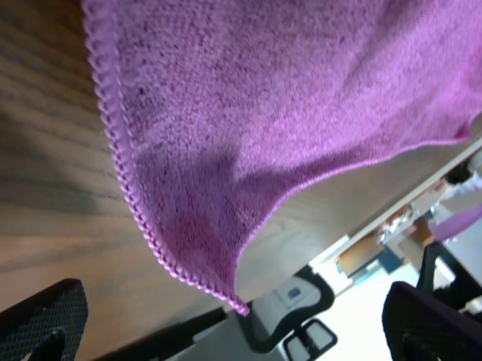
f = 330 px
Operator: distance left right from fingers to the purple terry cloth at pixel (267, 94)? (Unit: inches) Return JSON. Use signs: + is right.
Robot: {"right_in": 0.5}
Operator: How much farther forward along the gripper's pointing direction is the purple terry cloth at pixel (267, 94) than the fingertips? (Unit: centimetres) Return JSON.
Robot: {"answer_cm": 3.8}
